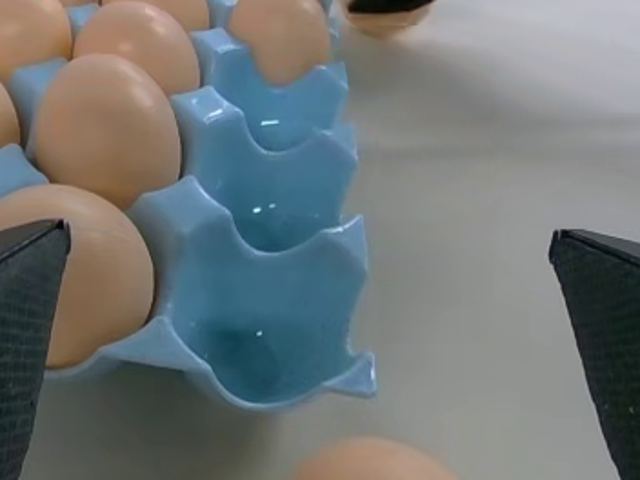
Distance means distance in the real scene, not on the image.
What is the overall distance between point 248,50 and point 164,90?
45 mm

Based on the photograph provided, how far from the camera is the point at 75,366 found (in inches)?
5.68

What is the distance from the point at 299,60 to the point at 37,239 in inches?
7.27

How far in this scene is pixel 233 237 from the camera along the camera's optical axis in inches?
6.60

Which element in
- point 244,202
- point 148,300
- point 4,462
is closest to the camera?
point 4,462

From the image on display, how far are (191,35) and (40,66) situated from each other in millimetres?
61

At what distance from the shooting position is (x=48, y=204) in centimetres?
14.6

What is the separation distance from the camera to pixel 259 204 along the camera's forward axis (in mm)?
221

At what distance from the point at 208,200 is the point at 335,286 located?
3.6 cm

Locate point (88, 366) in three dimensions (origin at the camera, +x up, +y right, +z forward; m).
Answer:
(-0.025, -0.046, 0.141)

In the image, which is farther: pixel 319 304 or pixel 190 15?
pixel 190 15

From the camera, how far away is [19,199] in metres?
0.15

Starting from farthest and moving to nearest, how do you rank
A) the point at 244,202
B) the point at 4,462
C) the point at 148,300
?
the point at 244,202
the point at 148,300
the point at 4,462

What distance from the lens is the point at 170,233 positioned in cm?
16.1

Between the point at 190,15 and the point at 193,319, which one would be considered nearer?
the point at 193,319

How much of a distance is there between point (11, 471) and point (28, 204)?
79 millimetres

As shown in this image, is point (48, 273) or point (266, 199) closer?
point (48, 273)

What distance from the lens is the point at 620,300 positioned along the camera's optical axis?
0.09 m

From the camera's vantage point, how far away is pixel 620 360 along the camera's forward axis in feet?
0.29

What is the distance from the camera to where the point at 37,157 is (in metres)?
0.19

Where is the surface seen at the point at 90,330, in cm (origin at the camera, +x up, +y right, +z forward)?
(-1.8, -4.7, 14.5)

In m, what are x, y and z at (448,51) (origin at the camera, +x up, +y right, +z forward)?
(0.104, 0.070, 0.397)

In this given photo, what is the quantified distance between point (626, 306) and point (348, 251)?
3.53 inches
